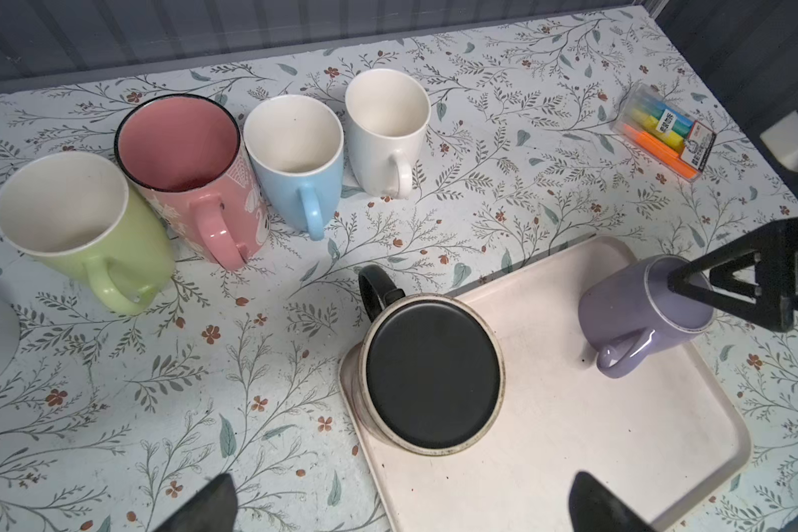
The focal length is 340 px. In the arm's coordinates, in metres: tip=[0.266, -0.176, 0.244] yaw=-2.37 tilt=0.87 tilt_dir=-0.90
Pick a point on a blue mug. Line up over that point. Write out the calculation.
Blue mug: at (293, 134)
Going straight down, the gripper lands at: (367, 466)
Gap right in the image ≈ -0.084 m
Gap up in the image ≈ 0.278 m
Image right, in the arm's axes = (cos(yaw), sin(yaw)) = (cos(-2.37), sin(-2.37)) = (-0.717, -0.697)
Image up, in the arm's axes = (-sin(yaw), cos(yaw)) = (0.697, -0.717)
Move = gap right × image right + gap up × image up = -0.084 × (-0.717, -0.697) + 0.278 × (0.697, -0.717) = (0.254, -0.141) m
Goal = tip + move = (0.266, -0.176) + (0.254, -0.141) = (0.520, -0.317) m
Length of the move = √(0.254² + (-0.141)²) = 0.291 m
Lined up before moving (within 0.02 m)? 0.291 ≥ 0.02, so no
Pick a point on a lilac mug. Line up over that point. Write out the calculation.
Lilac mug: at (636, 319)
Going straight down, the gripper lands at: (367, 466)
Gap right in the image ≈ 0.250 m
Gap up in the image ≈ 0.118 m
Image right, in the arm's axes = (cos(yaw), sin(yaw)) = (cos(-2.37), sin(-2.37)) = (-0.717, -0.697)
Image up, in the arm's axes = (-sin(yaw), cos(yaw)) = (0.697, -0.717)
Move = gap right × image right + gap up × image up = 0.250 × (-0.717, -0.697) + 0.118 × (0.697, -0.717) = (-0.097, -0.259) m
Goal = tip + move = (0.266, -0.176) + (-0.097, -0.259) = (0.169, -0.435) m
Length of the move = √((-0.097)² + (-0.259)²) = 0.277 m
Lined up before moving (within 0.02 m)? 0.277 ≥ 0.02, so no
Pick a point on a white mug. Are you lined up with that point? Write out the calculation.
White mug: at (387, 101)
Going straight down, the gripper lands at: (367, 466)
Gap right in the image ≈ 0.006 m
Gap up in the image ≈ 0.325 m
Image right, in the arm's axes = (cos(yaw), sin(yaw)) = (cos(-2.37), sin(-2.37)) = (-0.717, -0.697)
Image up, in the arm's axes = (-sin(yaw), cos(yaw)) = (0.697, -0.717)
Move = gap right × image right + gap up × image up = 0.006 × (-0.717, -0.697) + 0.325 × (0.697, -0.717) = (0.222, -0.237) m
Goal = tip + move = (0.266, -0.176) + (0.222, -0.237) = (0.488, -0.413) m
Length of the move = √(0.222² + (-0.237)²) = 0.325 m
Lined up (within 0.02 m)? 0.325 ≥ 0.02, so no
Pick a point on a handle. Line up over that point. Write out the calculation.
Handle: at (616, 361)
Going straight down, the gripper lands at: (367, 466)
Gap right in the image ≈ 0.246 m
Gap up in the image ≈ 0.088 m
Image right, in the arm's axes = (cos(yaw), sin(yaw)) = (cos(-2.37), sin(-2.37)) = (-0.717, -0.697)
Image up, in the arm's axes = (-sin(yaw), cos(yaw)) = (0.697, -0.717)
Move = gap right × image right + gap up × image up = 0.246 × (-0.717, -0.697) + 0.088 × (0.697, -0.717) = (-0.115, -0.235) m
Goal = tip + move = (0.266, -0.176) + (-0.115, -0.235) = (0.151, -0.411) m
Length of the move = √((-0.115)² + (-0.235)²) = 0.262 m
Lined up before moving (within 0.02 m)? 0.262 ≥ 0.02, so no
